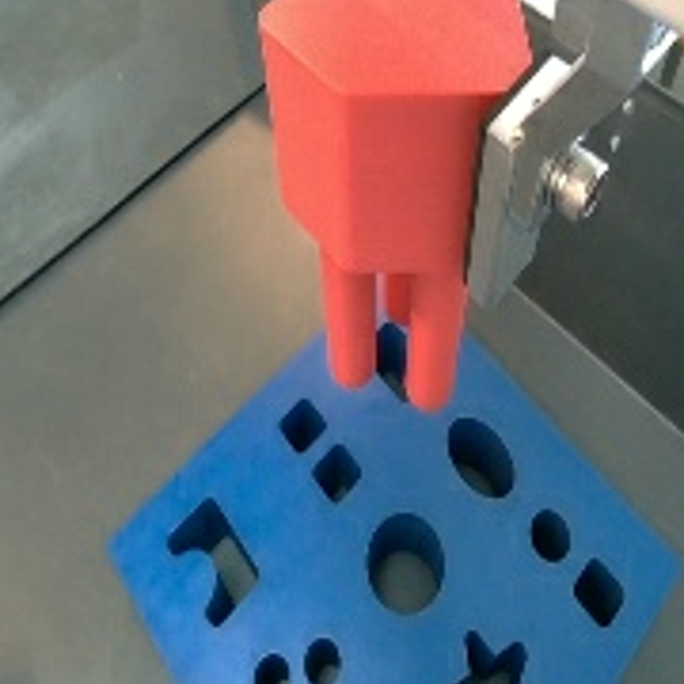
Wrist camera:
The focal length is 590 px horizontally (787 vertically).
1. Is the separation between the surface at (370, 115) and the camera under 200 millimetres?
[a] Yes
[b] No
[a] Yes
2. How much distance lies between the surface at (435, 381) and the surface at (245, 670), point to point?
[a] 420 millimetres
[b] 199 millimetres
[b] 199 millimetres
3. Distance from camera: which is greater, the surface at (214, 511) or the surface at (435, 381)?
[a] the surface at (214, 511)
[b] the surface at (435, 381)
[a] the surface at (214, 511)
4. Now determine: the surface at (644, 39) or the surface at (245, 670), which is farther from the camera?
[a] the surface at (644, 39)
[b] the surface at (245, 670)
[b] the surface at (245, 670)
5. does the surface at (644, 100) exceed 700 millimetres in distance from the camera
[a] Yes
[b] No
[b] No
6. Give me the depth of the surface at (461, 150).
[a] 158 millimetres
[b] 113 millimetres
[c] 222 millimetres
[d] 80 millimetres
[b] 113 millimetres
